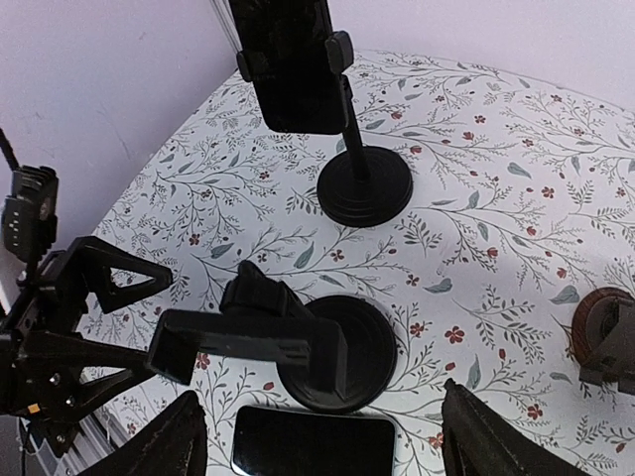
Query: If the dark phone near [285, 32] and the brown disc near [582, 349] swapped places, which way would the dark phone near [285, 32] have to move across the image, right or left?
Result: right
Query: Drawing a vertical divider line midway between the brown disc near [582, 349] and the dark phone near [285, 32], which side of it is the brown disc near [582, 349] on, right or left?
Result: right
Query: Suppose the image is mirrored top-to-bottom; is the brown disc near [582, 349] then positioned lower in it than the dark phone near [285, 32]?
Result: no
